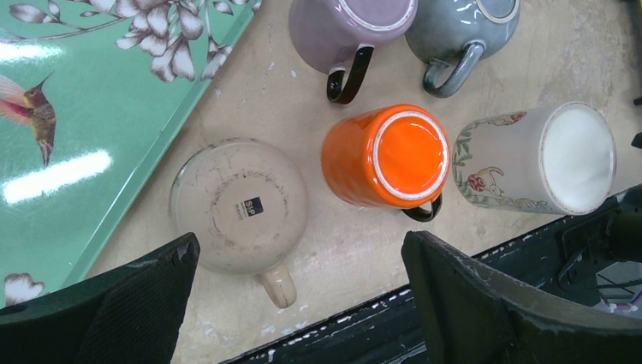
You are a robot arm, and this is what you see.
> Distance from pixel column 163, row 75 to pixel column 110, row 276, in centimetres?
Approx. 23.8 centimeters.
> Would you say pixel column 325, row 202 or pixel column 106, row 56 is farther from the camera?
Pixel column 325, row 202.
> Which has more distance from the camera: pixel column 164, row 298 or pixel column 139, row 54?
Pixel column 139, row 54.
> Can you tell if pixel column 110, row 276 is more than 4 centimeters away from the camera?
Yep.
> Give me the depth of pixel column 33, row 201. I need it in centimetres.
Approx. 26.8 centimeters.
